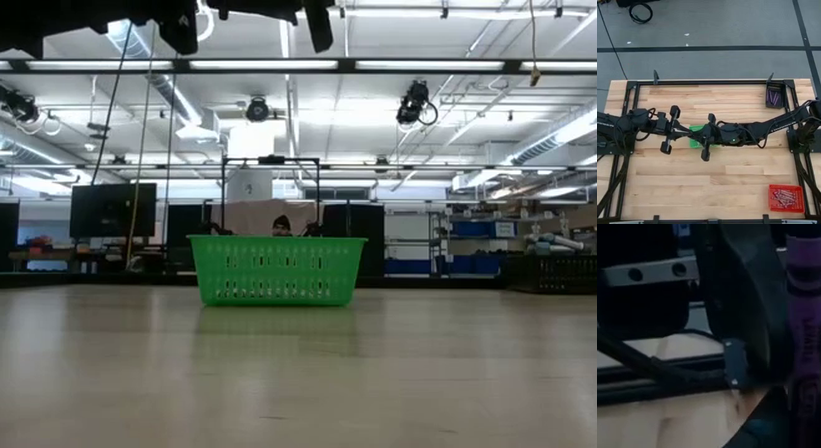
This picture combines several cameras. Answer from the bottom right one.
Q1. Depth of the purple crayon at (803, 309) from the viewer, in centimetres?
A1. 7.5

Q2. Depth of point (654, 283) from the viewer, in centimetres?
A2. 16.5

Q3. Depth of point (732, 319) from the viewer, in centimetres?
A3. 13.5

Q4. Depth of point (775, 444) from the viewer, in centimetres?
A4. 6.5

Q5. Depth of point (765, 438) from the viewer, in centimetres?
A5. 6.8

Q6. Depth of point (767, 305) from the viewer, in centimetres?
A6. 8.5

